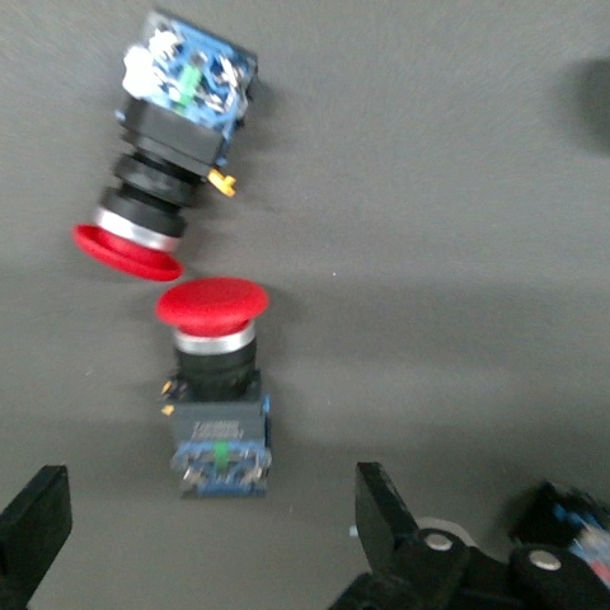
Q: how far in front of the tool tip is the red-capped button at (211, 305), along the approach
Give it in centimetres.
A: 1.0 centimetres
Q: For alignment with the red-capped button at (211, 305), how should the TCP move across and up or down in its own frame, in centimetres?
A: 0.1 centimetres left; 6.3 centimetres up
